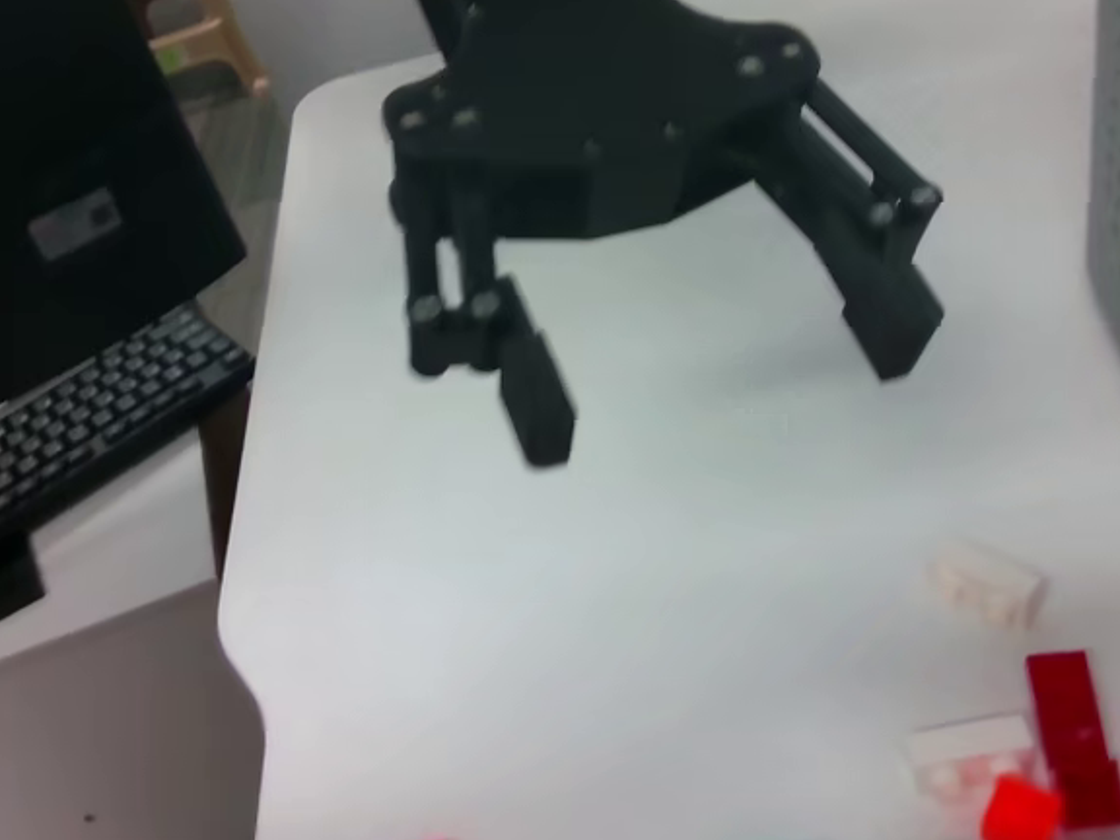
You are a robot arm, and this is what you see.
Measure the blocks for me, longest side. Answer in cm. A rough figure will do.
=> About 5 centimeters.
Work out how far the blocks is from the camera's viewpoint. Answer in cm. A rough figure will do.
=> About 31 centimeters.
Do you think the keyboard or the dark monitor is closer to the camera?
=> The dark monitor.
